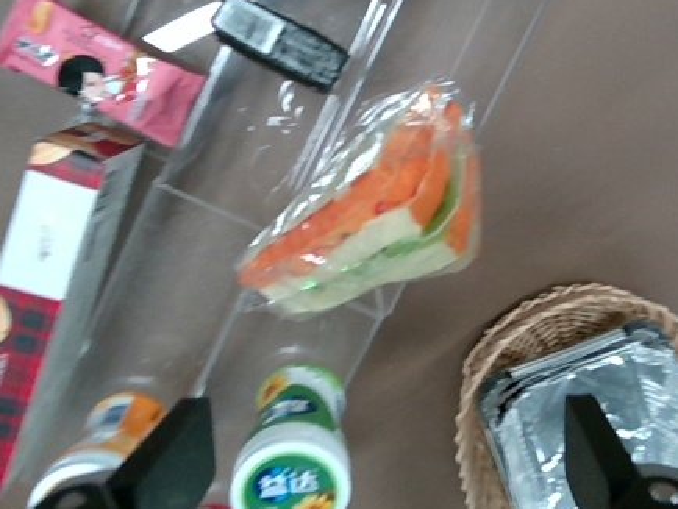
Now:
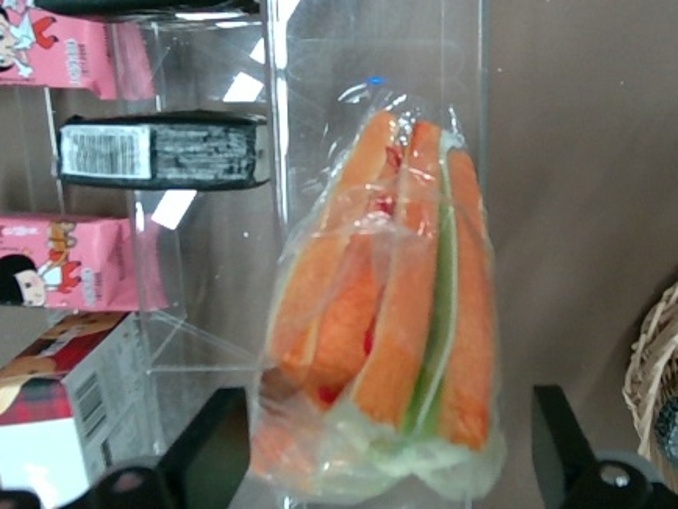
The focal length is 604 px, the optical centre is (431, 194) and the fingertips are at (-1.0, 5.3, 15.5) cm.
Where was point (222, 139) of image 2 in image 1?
[326, 53]
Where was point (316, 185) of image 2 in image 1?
[368, 116]
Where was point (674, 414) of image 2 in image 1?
[496, 382]
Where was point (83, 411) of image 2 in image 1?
[102, 191]
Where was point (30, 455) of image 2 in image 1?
[50, 203]
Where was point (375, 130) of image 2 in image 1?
[430, 91]
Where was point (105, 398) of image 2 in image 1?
[110, 193]
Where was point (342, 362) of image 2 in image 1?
[405, 190]
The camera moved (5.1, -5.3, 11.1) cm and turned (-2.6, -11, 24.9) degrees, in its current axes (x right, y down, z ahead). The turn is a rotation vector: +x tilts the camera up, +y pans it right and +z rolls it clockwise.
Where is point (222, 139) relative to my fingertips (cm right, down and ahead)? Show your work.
In image 1: (326, 53)
Lens distortion: small
Without the rotation = (326, 53) rotated by (2.6, 11, -24.9) degrees = (384, 60)
Parallax in x = 384 - 222 = 162 px
Pixels from centre = 384 - 431 = -47 px
Depth = (focal length · move right - pixels from centre · move ahead) / parallax = (604 · 5.1 - (-47) · 11.1) / 162 = (3080.4 - (-521.7)) / 162 = 3602.1 / 162 = 22.2 cm
Right of the camera = (x - centre x) · depth / focal length = (222 - 431) · 22.2 / 604 = -7.7 cm
Down from the camera = (y - centre y) · depth / focal length = (139 - 194) · 22.2 / 604 = -2.0 cm
Offset = (right, down, depth) - fingertips = (-7.7, -2.0, 22.2) - (-1.0, 5.3, 15.5) = (-6.7, -7.3, 6.7) cm
If I closed now, would that point be between the fingertips? no
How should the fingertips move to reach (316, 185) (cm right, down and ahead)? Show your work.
In image 1: (368, 116)
Lens distortion: small
Without the rotation = (368, 116) rotated by (2.6, 11, -24.9) degrees = (448, 98)
Parallax in x = 448 - 316 = 132 px
Pixels from centre = 448 - 431 = 17 px
Depth = (focal length · move right - pixels from centre · move ahead) / parallax = (604 · 5.1 - 17 · 11.1) / 132 = (3080.4 - 188.7) / 132 = 2891.7 / 132 = 21.9 cm
Right of the camera = (x - centre x) · depth / focal length = (316 - 431) · 21.9 / 604 = -4.2 cm
Down from the camera = (y - centre y) · depth / focal length = (185 - 194) · 21.9 / 604 = -0.3 cm
Offset = (right, down, depth) - fingertips = (-4.2, -0.3, 21.9) - (-1.0, 5.3, 15.5) = (-3.2, -5.6, 6.4) cm
If I closed now, would that point be between the fingertips? no
